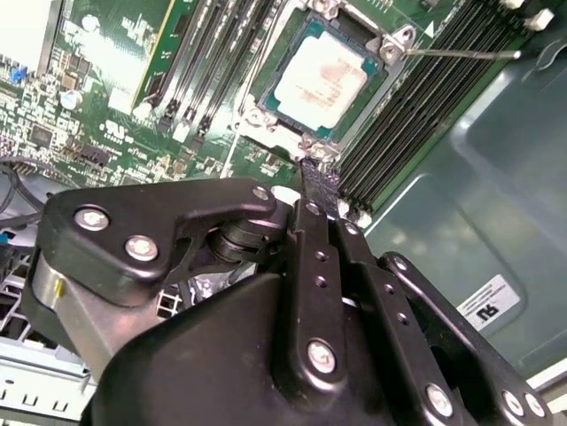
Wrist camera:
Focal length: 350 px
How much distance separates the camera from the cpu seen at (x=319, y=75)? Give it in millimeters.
196
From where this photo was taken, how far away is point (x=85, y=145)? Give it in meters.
0.220
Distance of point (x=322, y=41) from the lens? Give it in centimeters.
18.6
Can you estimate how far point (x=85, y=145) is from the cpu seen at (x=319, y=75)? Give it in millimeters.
151
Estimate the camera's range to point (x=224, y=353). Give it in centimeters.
6.3
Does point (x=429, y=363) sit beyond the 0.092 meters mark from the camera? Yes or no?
no
